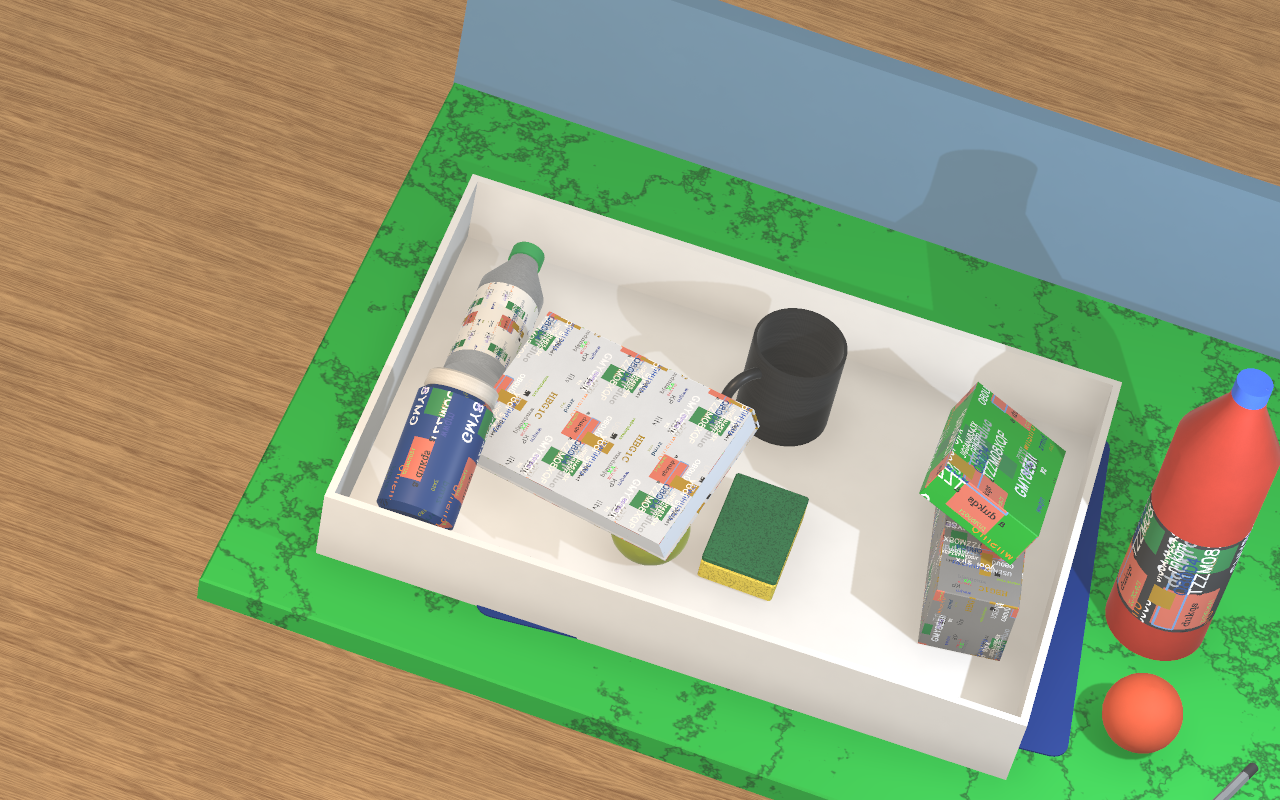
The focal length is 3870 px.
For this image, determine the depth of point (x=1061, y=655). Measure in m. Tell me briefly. Around 3.26 m.
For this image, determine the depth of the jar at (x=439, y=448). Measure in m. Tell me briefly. Around 3.17 m.
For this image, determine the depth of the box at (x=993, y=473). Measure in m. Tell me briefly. Around 3.21 m.
